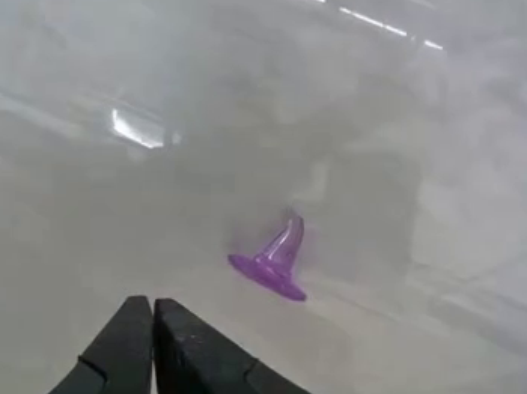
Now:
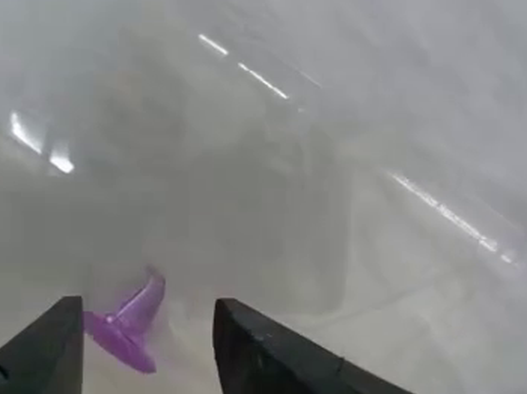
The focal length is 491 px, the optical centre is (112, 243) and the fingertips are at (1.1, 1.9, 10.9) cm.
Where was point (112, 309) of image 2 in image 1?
[259, 250]
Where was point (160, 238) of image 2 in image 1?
[291, 184]
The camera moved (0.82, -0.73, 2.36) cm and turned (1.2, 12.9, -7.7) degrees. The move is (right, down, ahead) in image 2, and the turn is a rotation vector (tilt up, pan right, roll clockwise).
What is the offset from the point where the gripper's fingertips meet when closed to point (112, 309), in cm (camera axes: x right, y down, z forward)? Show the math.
Match in image 1: (259, 250)
Lens distortion: small
Without the rotation = (259, 250) rotated by (-1.2, -12.9, 7.7) degrees = (142, 271)
Parallax in y = 271 − 309 = -38 px
Pixels from centre = 271 − 243 = 28 px
Depth = (focal length × move down − pixels from centre × move ahead) / parallax = (491 × (-0.73) − 28 × 2.36) / (-38) = (-358.43 − 66.08) / (-38) = -424.51 / (-38) = 11.2 cm
Right of the camera = (x − centre x) × depth / focal length = (112 − 112) × 11.2 / 491 = 0.0 cm
Down from the camera = (y − centre y) × depth / focal length = (309 − 243) × 11.2 / 491 = 1.5 cm
Offset = (right, down, depth) − fingertips = (0.0, 1.5, 11.2) − (1.1, 1.9, 10.9) = (-1.1, -0.4, 0.3) cm
Would the fingertips close on that exact spot? yes
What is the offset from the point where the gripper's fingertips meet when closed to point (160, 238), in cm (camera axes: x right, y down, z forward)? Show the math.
Match in image 1: (291, 184)
Lens distortion: small
Without the rotation = (291, 184) rotated by (-1.2, -12.9, 7.7) degrees = (179, 213)
Parallax in y = 213 − 238 = -25 px
Pixels from centre = 213 − 243 = -30 px
Depth = (focal length × move down − pixels from centre × move ahead) / parallax = (491 × (-0.73) − (-30) × 2.36) / (-25) = (-358.43 − (-70.8)) / (-25) = -287.63 / (-25) = 11.5 cm
Right of the camera = (x − centre x) × depth / focal length = (160 − 112) × 11.5 / 491 = 1.1 cm
Down from the camera = (y − centre y) × depth / focal length = (238 − 243) × 11.5 / 491 = -0.1 cm
Offset = (right, down, depth) − fingertips = (1.1, -0.1, 11.5) − (1.1, 1.9, 10.9) = (0.0, -2.0, 0.6) cm
Would the fingertips close on that exact spot? maybe
